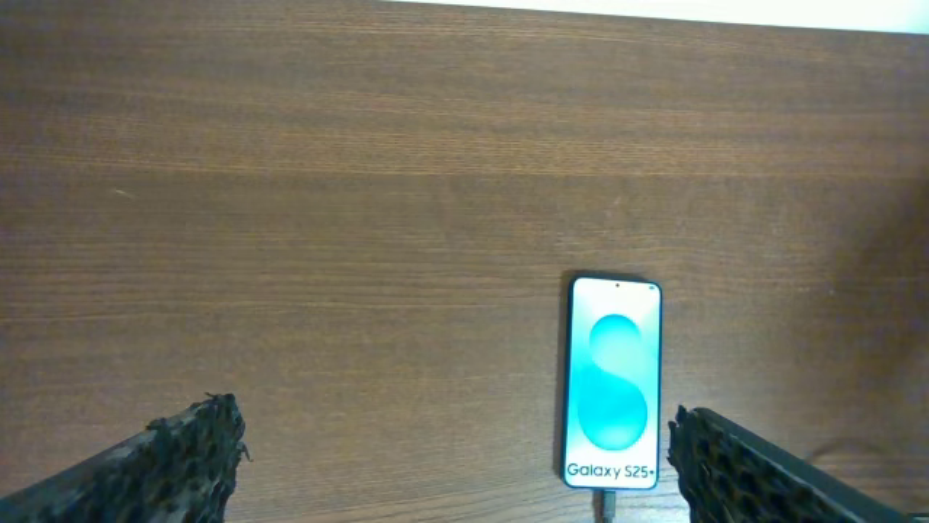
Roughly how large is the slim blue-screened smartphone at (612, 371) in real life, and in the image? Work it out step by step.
Actual span ≈ 15.9 cm
Endpoints: (610, 488), (615, 278)
Span in pixels = sqrt((615 - 610)^2 + (488 - 278)^2) = 210 px
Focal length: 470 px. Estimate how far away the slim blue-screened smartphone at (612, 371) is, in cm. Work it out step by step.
Depth = focal length * actual span / span in pixels = 470 * 15.9 / 210 = 35.6 cm
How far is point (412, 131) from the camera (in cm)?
37.8
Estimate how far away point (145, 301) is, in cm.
33.3
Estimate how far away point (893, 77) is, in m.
0.453
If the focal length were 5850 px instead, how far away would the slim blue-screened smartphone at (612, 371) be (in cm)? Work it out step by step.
Depth = focal length * actual span / span in pixels = 5850 * 15.9 / 210 = 442.9 cm
